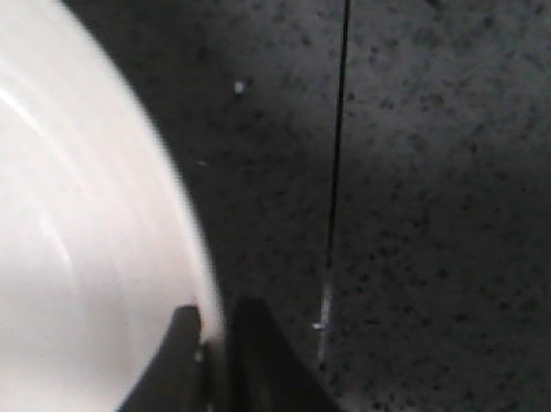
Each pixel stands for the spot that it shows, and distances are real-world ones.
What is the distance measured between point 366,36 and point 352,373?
0.261 ft

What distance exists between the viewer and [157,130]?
0.519ft

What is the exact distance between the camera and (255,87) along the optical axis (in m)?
0.161

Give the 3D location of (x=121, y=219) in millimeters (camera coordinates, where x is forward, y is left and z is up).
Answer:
(141, 32, -3)

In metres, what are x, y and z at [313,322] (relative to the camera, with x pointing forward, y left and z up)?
(0.166, -0.009, -0.028)

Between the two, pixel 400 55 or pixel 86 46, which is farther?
pixel 400 55

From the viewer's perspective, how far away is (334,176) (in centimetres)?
16.2

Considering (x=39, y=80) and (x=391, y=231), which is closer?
(x=39, y=80)

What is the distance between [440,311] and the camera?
16.4 cm

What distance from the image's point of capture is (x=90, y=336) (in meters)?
0.149

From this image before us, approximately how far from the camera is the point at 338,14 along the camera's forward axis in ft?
0.518

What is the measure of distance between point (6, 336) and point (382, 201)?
0.092m

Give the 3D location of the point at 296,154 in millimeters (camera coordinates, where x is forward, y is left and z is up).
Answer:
(162, -5, 12)

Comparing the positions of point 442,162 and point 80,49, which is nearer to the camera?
point 80,49

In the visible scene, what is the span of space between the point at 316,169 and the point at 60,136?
0.059 metres

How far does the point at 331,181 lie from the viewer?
0.532 feet

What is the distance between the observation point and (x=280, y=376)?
8.9cm

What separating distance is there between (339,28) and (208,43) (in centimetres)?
3.1

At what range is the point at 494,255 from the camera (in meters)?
0.162

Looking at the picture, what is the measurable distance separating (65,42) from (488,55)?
0.093 meters
